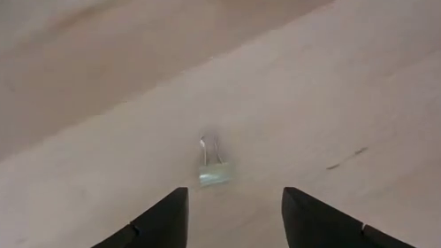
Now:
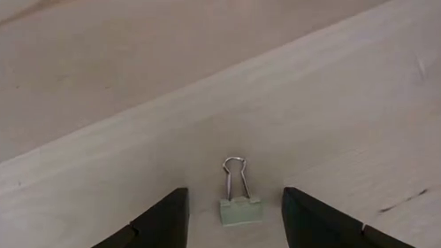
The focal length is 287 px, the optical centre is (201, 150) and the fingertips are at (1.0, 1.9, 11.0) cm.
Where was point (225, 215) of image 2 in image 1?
[203, 178]
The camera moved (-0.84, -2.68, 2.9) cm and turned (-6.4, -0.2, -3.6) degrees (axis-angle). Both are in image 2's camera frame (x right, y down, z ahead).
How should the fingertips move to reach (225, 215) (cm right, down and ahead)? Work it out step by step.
Match in image 1: (203, 178)
Lens distortion: small
Corrected for the turn = (203, 178) rotated by (6.4, 0.2, 3.6) degrees = (203, 146)
Shift in y = 146 - 215 = -69 px
Pixels from centre = 146 - 150 = -4 px
Depth = (focal length * move down - pixels from centre * move ahead) / shift = (287 * (-2.68) - (-4) * 2.9) / (-69) = (-769.16 - (-11.6)) / (-69) = -757.56 / (-69) = 11.0 cm
Right of the camera = (x - centre x) * depth / focal length = (225 - 201) * 11.0 / 287 = 0.9 cm
Down from the camera = (y - centre y) * depth / focal length = (215 - 150) * 11.0 / 287 = 2.5 cm
Offset = (right, down, depth) - fingertips = (0.9, 2.5, 11.0) - (1.0, 1.9, 11.0) = (-0.1, 0.6, 0.0) cm
Would closing now pinch that exact spot? yes
